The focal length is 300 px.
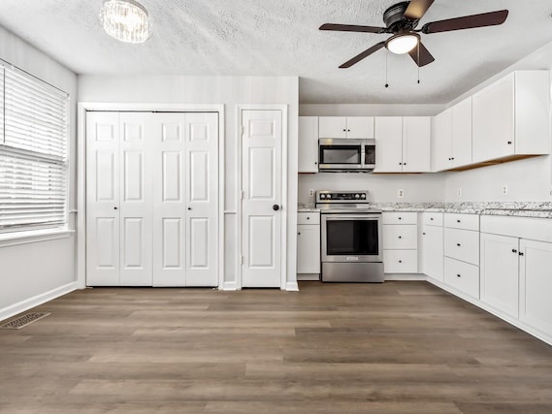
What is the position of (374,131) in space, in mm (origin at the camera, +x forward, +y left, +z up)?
(4067, -1351, 1031)

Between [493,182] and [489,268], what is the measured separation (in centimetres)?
125

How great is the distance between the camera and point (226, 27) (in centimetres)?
249

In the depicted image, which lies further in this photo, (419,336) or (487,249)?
(487,249)

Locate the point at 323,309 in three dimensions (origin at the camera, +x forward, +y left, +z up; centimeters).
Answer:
(276, -44, -95)

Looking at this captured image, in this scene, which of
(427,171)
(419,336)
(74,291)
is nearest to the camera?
(419,336)

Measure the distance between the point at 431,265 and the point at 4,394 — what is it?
3880 mm

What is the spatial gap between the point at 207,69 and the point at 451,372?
341cm

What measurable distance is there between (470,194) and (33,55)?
16.6ft

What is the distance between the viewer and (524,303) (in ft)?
7.36

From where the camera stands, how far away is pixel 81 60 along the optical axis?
3.11 meters

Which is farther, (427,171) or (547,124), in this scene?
(427,171)

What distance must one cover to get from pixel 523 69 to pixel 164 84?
12.4ft

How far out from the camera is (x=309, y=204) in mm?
4351

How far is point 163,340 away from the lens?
2.14m

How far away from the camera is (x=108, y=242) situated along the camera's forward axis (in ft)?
11.4

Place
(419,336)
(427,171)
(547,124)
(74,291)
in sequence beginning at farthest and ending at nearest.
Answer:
(427,171) → (74,291) → (547,124) → (419,336)

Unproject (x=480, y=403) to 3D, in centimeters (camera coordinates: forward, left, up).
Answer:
(146, -100, -97)

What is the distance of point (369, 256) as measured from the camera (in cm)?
378

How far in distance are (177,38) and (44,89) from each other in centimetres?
152

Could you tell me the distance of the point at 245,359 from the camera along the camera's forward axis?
1.87m

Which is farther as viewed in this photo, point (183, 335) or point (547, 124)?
point (547, 124)

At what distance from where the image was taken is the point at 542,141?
2.63 m
